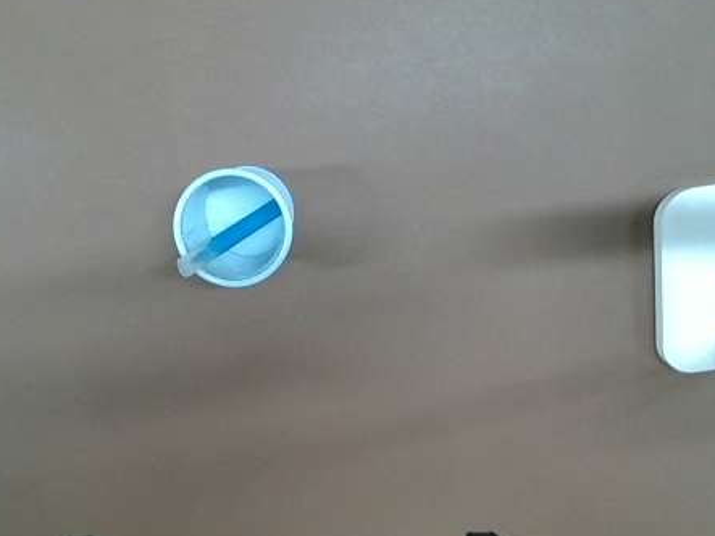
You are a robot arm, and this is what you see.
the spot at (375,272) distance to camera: 0.578 metres
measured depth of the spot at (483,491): 0.622 metres
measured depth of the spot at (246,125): 0.552 metres
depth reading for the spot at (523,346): 0.593 metres
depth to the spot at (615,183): 0.566 metres
